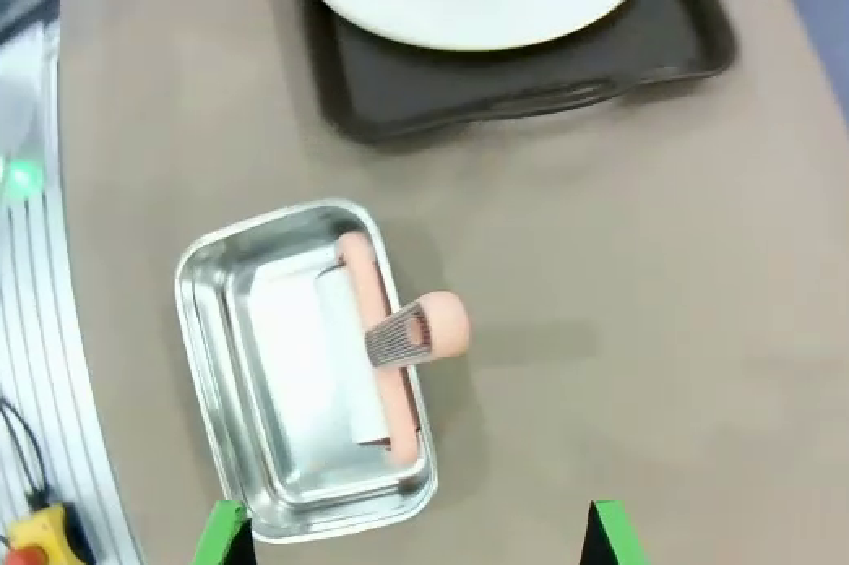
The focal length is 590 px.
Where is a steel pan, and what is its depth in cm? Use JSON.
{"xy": [260, 439], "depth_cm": 37.1}
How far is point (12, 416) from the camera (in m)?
0.561
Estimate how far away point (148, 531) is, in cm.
39.3
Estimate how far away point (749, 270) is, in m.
0.347
